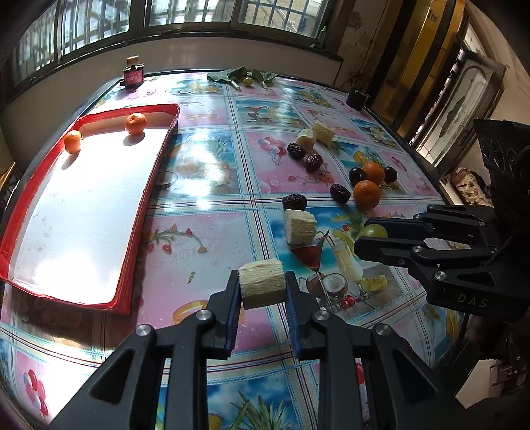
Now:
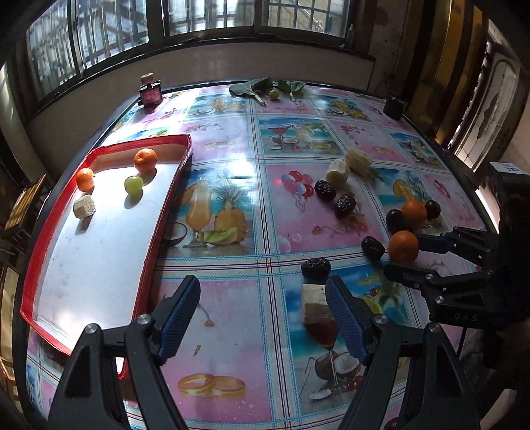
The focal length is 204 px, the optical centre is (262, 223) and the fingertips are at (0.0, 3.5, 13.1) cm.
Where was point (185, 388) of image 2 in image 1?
[179, 319]
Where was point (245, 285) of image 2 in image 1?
[234, 217]
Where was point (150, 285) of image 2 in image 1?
[143, 222]
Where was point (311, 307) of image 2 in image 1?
[297, 223]
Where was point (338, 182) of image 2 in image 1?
[306, 146]
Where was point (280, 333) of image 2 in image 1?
[269, 254]
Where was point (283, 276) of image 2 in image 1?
[266, 210]
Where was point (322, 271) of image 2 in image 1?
[300, 203]
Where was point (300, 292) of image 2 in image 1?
[284, 220]
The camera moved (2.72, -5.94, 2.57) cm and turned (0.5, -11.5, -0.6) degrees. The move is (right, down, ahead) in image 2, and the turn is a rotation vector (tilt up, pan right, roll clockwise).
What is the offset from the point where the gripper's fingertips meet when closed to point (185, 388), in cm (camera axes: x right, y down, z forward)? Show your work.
Match in image 1: (179, 319)
Lens distortion: too large to triangulate
Depth ~ 11.4 cm
Right of the camera ~ -6.2 cm
Down from the camera ~ 13.2 cm
From the fingertips = (right, down, depth) - fingertips = (-6.2, 13.2, 11.4) - (0.0, 3.5, 13.1) = (-6.2, 9.7, -1.7) cm
Would the fingertips close on that exact spot? no
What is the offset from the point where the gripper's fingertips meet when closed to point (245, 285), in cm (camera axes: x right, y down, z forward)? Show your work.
Match in image 1: (234, 217)
Lens distortion: small
Corrected for the turn = (234, 217) rotated by (-0.5, 11.5, 0.6) degrees = (275, 219)
Shift in y = 219 - 285 = -66 px
Pixels from centre = 219 - 223 = -4 px
Depth = (focal length * move down - pixels from centre * move ahead) / shift = (204 * (-5.94) - (-4) * 2.57) / (-66) = (-1211.76 - (-10.28)) / (-66) = -1201.48 / (-66) = 18.2 cm
Right of the camera ~ -1.6 cm
Down from the camera ~ 5.8 cm
From the fingertips = (right, down, depth) - fingertips = (-1.6, 5.8, 18.2) - (0.0, 3.5, 13.1) = (-1.6, 2.3, 5.1) cm
Would the fingertips close on that exact spot? no
